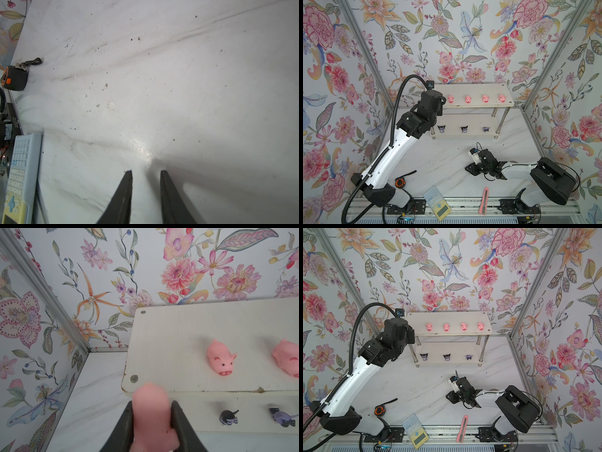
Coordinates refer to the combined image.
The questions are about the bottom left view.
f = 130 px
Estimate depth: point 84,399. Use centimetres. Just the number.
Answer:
54.4
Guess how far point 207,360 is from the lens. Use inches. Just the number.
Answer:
7.9
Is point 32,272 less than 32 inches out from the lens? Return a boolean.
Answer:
true
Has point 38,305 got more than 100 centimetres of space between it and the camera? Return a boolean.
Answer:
false
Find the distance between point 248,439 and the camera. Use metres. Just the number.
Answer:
0.397
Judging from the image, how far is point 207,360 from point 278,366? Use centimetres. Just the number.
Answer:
9.8
